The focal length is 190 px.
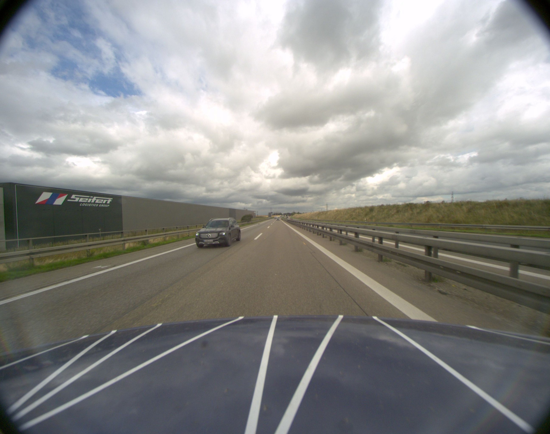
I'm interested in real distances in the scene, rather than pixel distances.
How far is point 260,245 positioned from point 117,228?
8489cm

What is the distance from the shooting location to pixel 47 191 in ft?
170

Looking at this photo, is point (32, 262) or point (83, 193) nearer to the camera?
point (32, 262)

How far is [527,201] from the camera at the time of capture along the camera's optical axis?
25990 mm

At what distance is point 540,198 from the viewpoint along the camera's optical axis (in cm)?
2511

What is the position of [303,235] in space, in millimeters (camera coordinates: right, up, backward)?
(2418, -1456, -17046)

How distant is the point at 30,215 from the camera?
4812 cm

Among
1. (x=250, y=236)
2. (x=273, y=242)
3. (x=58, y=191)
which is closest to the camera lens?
(x=273, y=242)

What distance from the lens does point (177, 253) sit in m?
10.1

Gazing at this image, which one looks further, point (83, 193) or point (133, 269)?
point (83, 193)

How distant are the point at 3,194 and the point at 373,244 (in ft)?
255

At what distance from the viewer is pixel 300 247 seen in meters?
10.5

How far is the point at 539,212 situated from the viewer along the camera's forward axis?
77.1 feet

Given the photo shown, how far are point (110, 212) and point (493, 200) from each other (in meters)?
102

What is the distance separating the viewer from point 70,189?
57.4 meters

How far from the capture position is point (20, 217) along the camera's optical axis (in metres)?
46.3

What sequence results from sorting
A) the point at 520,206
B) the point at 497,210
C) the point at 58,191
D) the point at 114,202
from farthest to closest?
1. the point at 114,202
2. the point at 58,191
3. the point at 497,210
4. the point at 520,206

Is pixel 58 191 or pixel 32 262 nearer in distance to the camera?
pixel 32 262

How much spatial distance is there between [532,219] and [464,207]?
10319 mm

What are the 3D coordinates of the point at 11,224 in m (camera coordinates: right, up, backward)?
(-62.71, -1.32, -45.75)

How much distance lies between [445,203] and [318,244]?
1633 inches

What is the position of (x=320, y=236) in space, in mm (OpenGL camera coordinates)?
(3669, -1434, -16010)

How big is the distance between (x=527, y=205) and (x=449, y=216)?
8630 millimetres
